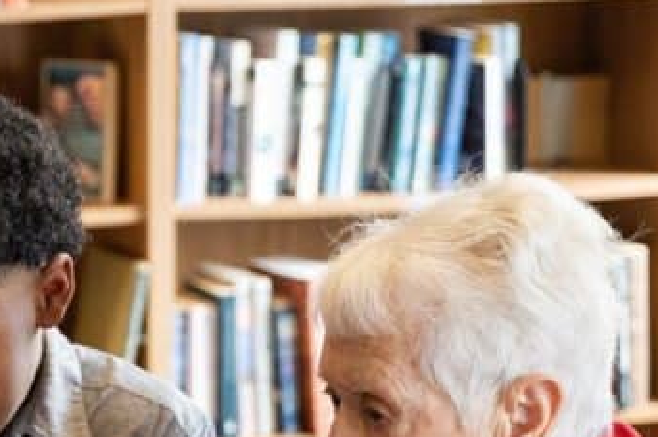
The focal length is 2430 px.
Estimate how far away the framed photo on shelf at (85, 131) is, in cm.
344.7
